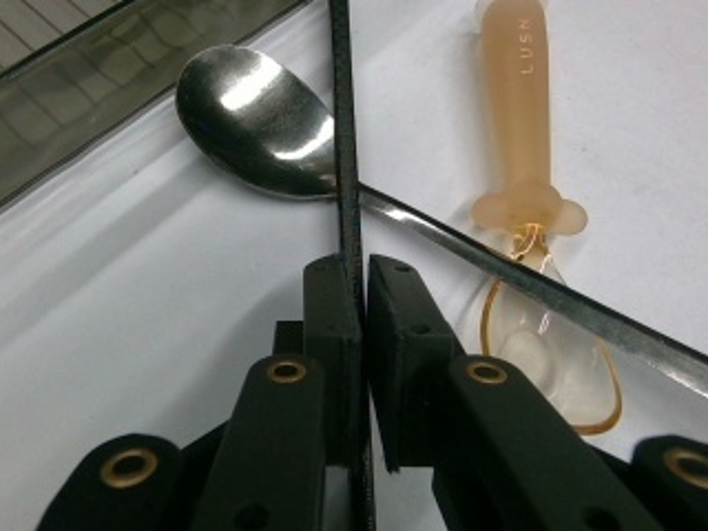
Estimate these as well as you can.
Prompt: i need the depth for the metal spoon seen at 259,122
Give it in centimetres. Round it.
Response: 12 centimetres

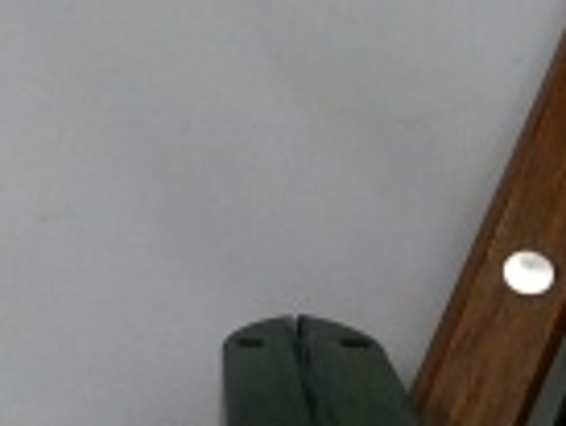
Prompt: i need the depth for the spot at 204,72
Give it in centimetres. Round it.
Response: 14 centimetres

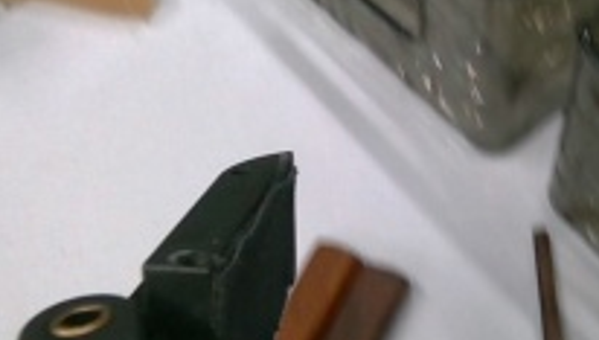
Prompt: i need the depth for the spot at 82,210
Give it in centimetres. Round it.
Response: 24 centimetres

